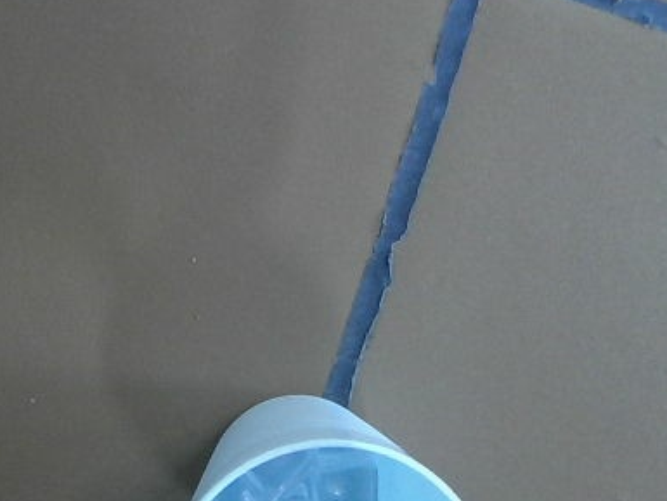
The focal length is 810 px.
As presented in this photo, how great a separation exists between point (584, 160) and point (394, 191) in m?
0.066

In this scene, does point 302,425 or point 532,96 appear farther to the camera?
point 532,96

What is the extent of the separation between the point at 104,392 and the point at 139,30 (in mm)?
119

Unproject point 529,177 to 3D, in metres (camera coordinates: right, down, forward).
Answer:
(0.066, -0.025, 0.277)

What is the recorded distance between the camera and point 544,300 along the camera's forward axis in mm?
282

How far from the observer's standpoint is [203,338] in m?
0.265

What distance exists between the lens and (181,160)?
260mm

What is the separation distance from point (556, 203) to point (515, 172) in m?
0.018

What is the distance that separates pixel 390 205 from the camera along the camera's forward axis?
27.1cm

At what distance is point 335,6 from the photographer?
26.3cm

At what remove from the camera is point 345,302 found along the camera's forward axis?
0.272 m

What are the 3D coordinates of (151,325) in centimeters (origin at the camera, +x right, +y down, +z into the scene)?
(-6.0, 2.4, 26.3)

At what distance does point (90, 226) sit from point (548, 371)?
0.161 meters

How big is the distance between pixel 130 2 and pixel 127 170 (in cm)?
5.5

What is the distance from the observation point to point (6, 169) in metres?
0.252

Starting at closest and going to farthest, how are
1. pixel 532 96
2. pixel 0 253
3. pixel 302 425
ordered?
pixel 302 425 < pixel 0 253 < pixel 532 96

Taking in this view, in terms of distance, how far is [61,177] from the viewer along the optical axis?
255 mm

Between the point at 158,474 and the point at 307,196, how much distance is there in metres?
0.104

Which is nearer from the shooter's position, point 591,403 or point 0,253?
point 0,253

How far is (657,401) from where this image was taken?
29.0 centimetres

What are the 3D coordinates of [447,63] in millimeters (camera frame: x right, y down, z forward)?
(38, -63, 270)

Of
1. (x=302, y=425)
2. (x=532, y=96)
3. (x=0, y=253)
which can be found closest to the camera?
(x=302, y=425)

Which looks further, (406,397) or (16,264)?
(406,397)
